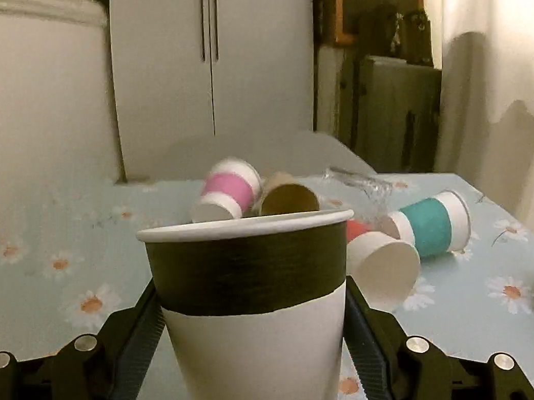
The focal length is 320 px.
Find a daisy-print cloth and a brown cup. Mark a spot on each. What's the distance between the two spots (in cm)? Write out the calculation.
Daisy-print cloth: pixel (66, 261), depth ≈ 32.8 cm
Brown cup: pixel (285, 196), depth ≈ 35.9 cm
Difference across the image ≈ 27.2 cm
Depth difference = 35.9 − 32.8 = 3.1 cm
Straight-line distance = √(difference across the image² + depth difference²) = √(27.2² + 3.1²) = 27.4 cm
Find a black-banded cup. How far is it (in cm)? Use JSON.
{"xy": [251, 293], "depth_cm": 7.6}
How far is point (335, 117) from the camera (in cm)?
133.0
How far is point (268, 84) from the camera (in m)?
1.46
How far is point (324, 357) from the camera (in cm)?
8.7
